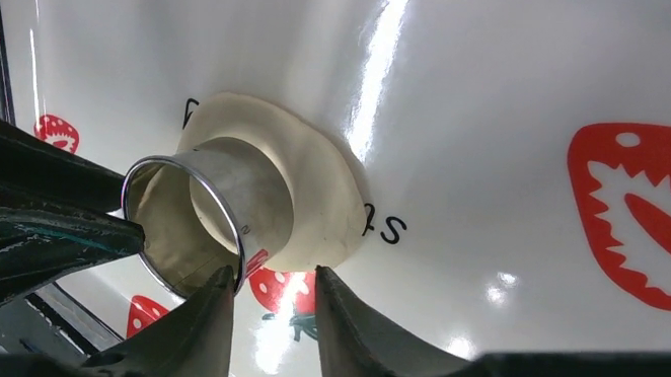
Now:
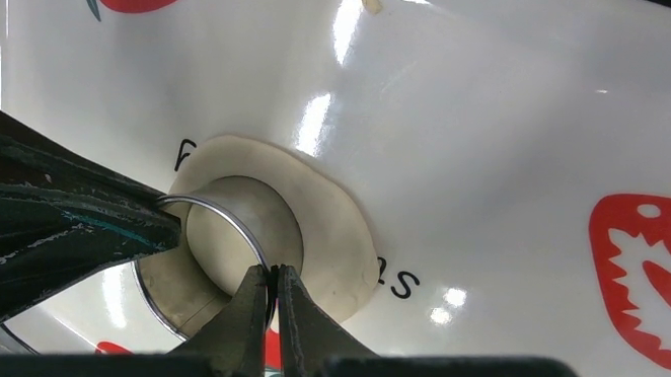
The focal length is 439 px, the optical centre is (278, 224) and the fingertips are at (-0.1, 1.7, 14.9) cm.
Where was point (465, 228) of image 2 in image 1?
[448, 170]
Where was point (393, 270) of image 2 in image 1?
[381, 215]
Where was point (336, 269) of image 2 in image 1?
[325, 216]
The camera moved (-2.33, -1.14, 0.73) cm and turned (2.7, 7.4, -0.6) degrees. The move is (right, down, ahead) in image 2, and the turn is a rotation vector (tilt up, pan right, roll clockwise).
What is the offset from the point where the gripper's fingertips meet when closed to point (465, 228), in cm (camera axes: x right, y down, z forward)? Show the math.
Match in image 1: (448, 170)
Lens distortion: small
Corrected for the turn = (448, 170) rotated by (-2.7, -7.4, 0.6) degrees = (385, 194)
Shift in x = 385 - 465 = -80 px
Pixels from centre = 385 - 278 = 107 px
Depth = (focal length * move right - pixels from centre * move ahead) / shift = (439 * (-2.33) - 107 * 0.73) / (-80) = (-1022.87 - 78.11) / (-80) = -1100.98 / (-80) = 13.8 cm
Right of the camera = (x - centre x) * depth / focal length = (465 - 278) * 13.8 / 439 = 5.9 cm
Down from the camera = (y - centre y) * depth / focal length = (228 - 224) * 13.8 / 439 = 0.1 cm
Offset = (right, down, depth) - fingertips = (5.9, 0.1, 13.8) - (-0.1, 1.7, 14.9) = (6.0, -1.6, -1.1) cm
Between the fingers? no
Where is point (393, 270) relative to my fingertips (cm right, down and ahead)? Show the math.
Match in image 1: (381, 215)
Lens distortion: small
Corrected for the turn = (381, 215) rotated by (-2.7, -7.4, 0.6) degrees = (323, 236)
Shift in x = 323 - 393 = -70 px
Pixels from centre = 323 - 278 = 45 px
Depth = (focal length * move right - pixels from centre * move ahead) / shift = (439 * (-2.33) - 45 * 0.73) / (-70) = (-1022.87 - 32.85) / (-70) = -1055.72 / (-70) = 15.1 cm
Right of the camera = (x - centre x) * depth / focal length = (393 - 278) * 15.1 / 439 = 4.0 cm
Down from the camera = (y - centre y) * depth / focal length = (270 - 224) * 15.1 / 439 = 1.6 cm
Offset = (right, down, depth) - fingertips = (4.0, 1.6, 15.1) - (-0.1, 1.7, 14.9) = (4.1, -0.1, 0.2) cm
Between the fingers? maybe
